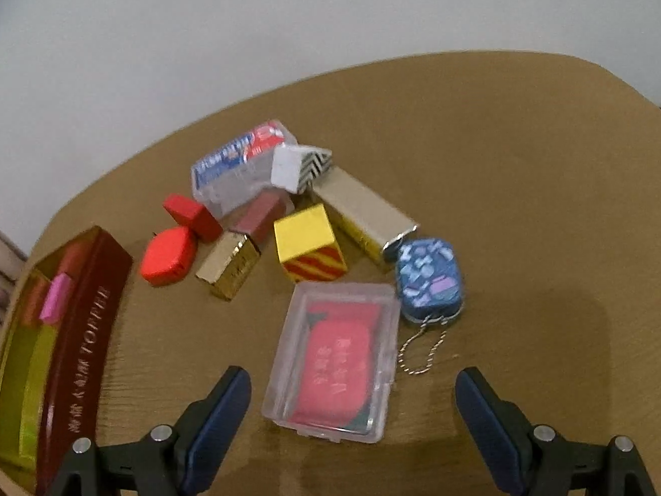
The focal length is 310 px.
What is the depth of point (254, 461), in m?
0.125
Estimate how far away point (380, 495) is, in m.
0.106
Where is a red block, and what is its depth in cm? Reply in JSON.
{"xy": [191, 216], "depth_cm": 20.5}
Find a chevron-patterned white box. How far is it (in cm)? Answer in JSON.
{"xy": [302, 167], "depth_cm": 20.2}
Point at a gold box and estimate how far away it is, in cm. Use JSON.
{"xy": [229, 265], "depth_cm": 17.6}
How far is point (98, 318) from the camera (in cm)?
18.2
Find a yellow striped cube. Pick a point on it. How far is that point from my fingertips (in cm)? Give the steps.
Where the fingertips would meet: at (359, 359), depth ≈ 12.9 cm
Yellow striped cube: at (309, 242), depth ≈ 15.8 cm
Ahead = object depth - fingertip depth = 15.8 - 12.9 = 2.9 cm
Right of the fingertips ≈ -2.5 cm
Down from the fingertips ≈ -5.3 cm
Total distance = √(ahead² + right² + down²) = √(2.9² + (-2.5)² + (-5.3)²) = 6.5 cm
